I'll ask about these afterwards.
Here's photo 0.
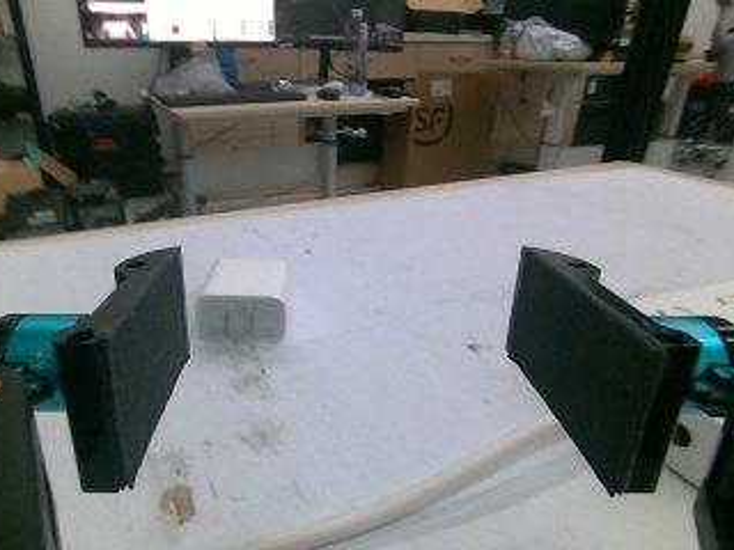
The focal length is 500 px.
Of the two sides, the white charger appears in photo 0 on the left.
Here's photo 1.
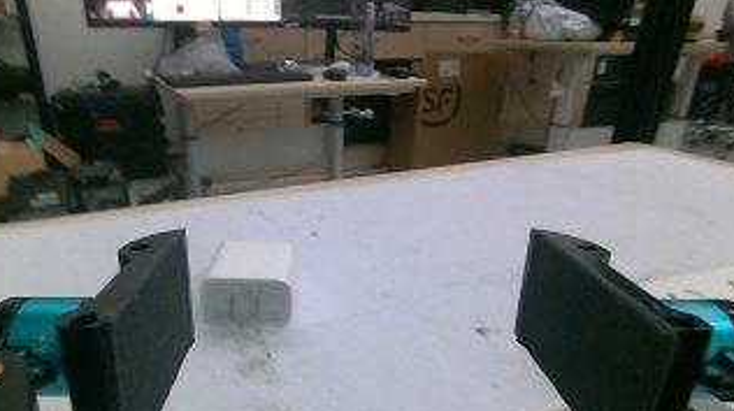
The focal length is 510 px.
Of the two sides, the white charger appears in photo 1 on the left.
